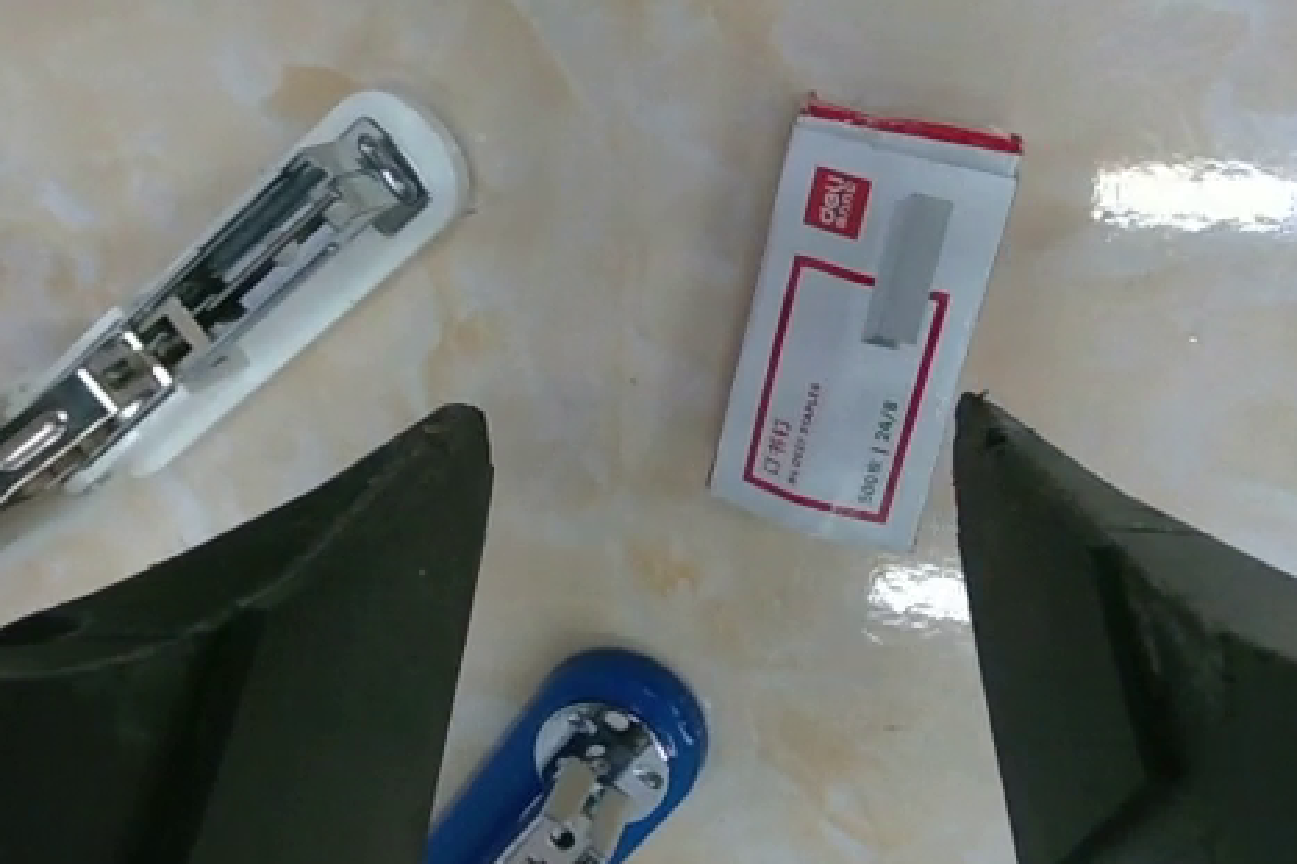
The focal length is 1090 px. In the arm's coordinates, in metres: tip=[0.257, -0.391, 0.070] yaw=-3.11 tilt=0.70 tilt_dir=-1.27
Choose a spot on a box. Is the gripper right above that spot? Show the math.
Box: at (890, 220)
Spot straight below the gripper: (775, 349)
Gap right in the picture ≈ 0.020 m
Gap up in the picture ≈ 0.024 m
Picture right, in the arm's axes = (cos(yaw), sin(yaw)) = (cos(-3.11), sin(-3.11)) = (-1.000, -0.032)
Picture up, in the arm's axes = (-sin(yaw), cos(yaw)) = (0.032, -1.000)
Move = gap right × picture right + gap up × picture up = 0.020 × (-1.000, -0.032) + 0.024 × (0.032, -1.000) = (-0.019, -0.025) m
Target = tip + move = (0.257, -0.391) + (-0.019, -0.025) = (0.238, -0.416) m
Length of the move = √((-0.019)² + (-0.025)²) = 0.031 m
Lined up (within 0.02 m)? 0.031 ≥ 0.02, so no
